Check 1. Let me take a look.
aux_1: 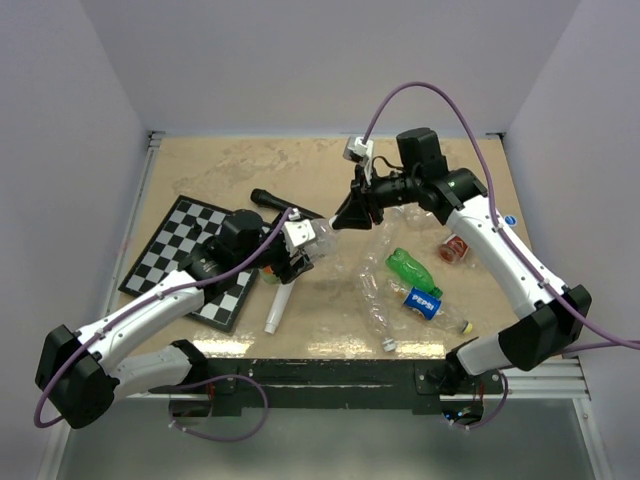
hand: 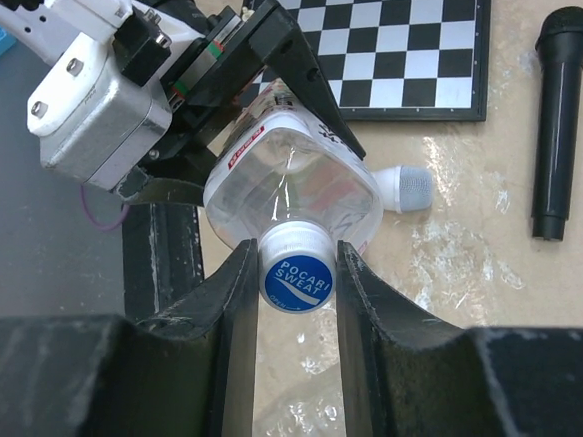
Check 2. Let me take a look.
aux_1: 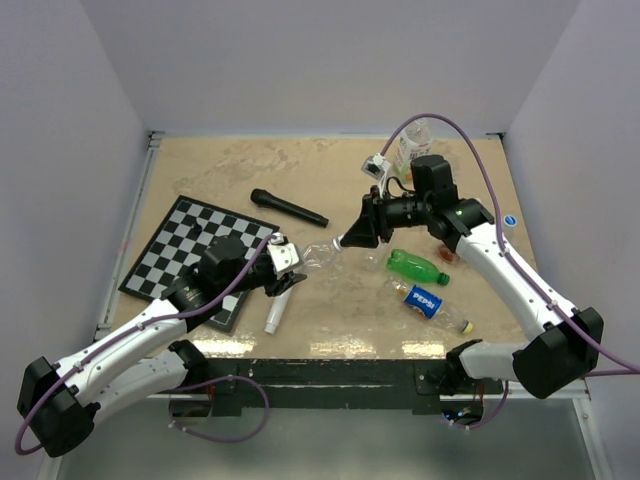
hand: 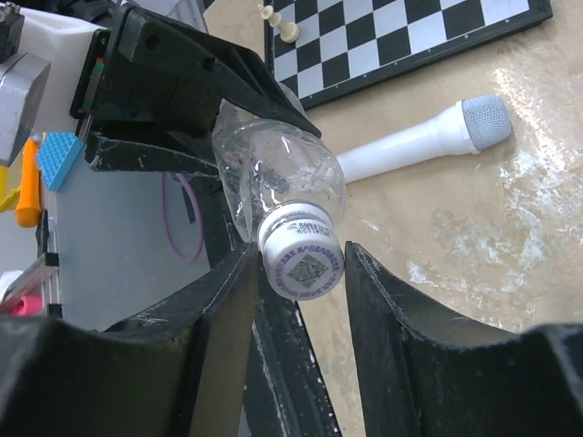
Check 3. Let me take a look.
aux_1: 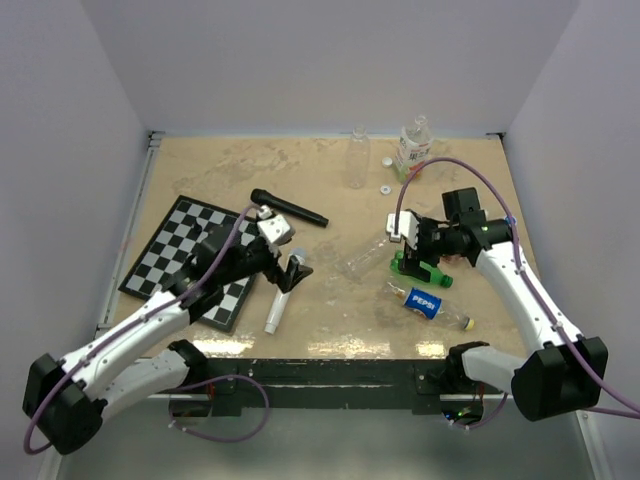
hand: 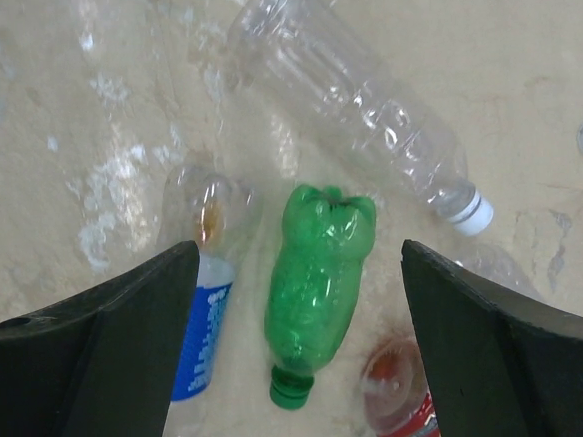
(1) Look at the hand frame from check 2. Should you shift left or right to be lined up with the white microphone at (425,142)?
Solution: Right
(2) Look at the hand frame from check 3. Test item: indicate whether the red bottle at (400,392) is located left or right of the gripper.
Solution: Right
